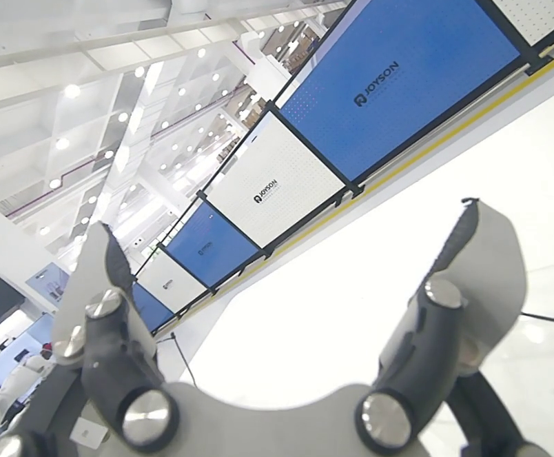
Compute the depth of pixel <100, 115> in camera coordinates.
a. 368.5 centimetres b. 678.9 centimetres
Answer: b.
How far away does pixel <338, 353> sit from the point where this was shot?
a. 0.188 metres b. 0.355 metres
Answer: b.
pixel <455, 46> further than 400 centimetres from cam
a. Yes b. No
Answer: b.
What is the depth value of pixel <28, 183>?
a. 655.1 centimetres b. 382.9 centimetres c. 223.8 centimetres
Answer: a.
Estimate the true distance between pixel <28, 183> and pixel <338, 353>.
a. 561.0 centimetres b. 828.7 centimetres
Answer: b.
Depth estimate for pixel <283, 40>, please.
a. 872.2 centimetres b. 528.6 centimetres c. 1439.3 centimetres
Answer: a.
